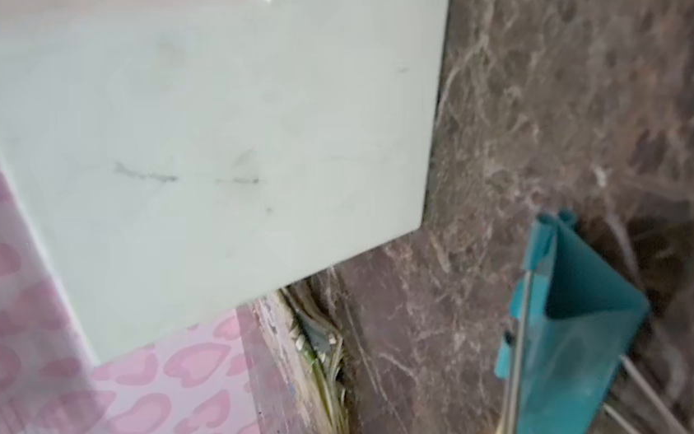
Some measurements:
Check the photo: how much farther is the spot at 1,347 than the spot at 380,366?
40.4 cm

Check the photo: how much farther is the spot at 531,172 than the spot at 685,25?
4.5 cm

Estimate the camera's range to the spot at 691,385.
9.3 cm

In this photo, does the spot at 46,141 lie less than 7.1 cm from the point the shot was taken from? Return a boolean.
false

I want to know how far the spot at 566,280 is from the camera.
10.5 cm

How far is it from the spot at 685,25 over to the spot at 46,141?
10.7 cm

